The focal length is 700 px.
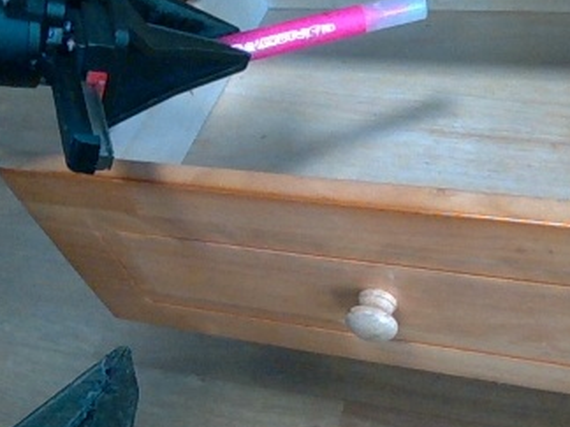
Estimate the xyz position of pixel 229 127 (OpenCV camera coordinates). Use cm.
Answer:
(-3.8, -6.0, 49.2)

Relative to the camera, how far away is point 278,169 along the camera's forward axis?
1.497 ft

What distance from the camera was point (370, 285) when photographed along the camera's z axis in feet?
1.073

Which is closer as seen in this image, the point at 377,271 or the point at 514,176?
the point at 377,271

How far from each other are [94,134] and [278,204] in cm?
7.9

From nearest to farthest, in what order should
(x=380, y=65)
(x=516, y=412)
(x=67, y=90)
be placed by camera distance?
(x=67, y=90)
(x=380, y=65)
(x=516, y=412)

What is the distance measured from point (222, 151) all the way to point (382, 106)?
0.112 m

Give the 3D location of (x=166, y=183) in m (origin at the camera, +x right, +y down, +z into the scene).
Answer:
(-0.052, -0.013, 0.315)

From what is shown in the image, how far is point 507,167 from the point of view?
0.413 m

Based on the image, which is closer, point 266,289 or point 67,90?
point 67,90

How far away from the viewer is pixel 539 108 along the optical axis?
1.438 feet

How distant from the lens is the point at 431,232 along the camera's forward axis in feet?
0.919

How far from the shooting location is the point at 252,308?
38.5 centimetres

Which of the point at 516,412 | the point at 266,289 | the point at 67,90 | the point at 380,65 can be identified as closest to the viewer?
the point at 67,90

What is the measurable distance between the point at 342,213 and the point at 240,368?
47.0 cm

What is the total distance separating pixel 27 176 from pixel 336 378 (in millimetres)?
423

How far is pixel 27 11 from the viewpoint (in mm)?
277

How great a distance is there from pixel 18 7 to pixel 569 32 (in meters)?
0.365

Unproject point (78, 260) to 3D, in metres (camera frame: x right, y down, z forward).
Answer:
(-0.115, 0.027, 0.406)

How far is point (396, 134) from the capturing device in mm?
453

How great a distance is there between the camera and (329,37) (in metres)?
0.362

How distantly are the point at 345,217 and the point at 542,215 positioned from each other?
0.079 metres

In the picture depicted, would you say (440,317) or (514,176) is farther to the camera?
(514,176)
